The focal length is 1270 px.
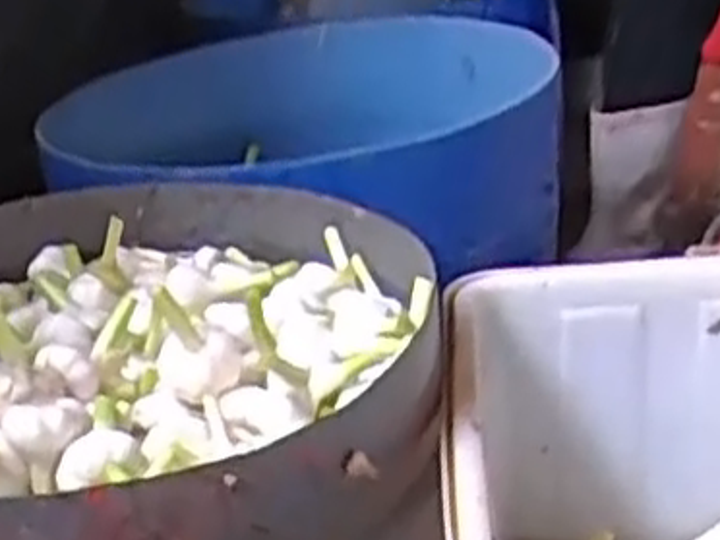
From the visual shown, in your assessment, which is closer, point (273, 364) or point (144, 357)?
point (273, 364)

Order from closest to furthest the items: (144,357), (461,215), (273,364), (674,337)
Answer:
1. (273,364)
2. (144,357)
3. (674,337)
4. (461,215)

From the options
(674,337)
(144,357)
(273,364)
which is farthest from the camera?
(674,337)

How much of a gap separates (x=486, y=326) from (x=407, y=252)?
10.5 cm

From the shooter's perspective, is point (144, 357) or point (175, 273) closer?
point (144, 357)

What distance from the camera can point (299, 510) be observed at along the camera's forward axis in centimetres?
81.0

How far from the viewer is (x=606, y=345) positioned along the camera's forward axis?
1.132 m

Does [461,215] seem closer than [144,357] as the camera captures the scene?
No

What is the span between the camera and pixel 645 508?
3.956 ft

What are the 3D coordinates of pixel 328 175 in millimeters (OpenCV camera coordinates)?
(-32, -91, 1250)

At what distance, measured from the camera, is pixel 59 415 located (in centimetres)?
81.0

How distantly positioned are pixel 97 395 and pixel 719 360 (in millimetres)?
550

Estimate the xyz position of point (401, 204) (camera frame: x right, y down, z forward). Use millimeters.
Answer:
(43, -69, 1382)

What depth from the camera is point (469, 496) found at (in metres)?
0.870

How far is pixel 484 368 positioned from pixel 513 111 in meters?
0.290

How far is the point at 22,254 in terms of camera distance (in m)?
1.194

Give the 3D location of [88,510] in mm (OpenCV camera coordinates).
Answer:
(-160, 141, 726)

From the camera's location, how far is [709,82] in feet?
7.149

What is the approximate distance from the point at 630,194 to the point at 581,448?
757mm

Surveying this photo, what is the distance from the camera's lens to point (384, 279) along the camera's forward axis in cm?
110.3

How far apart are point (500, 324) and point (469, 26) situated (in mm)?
486

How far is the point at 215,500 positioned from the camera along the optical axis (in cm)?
75.8

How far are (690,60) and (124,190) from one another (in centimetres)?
113.3
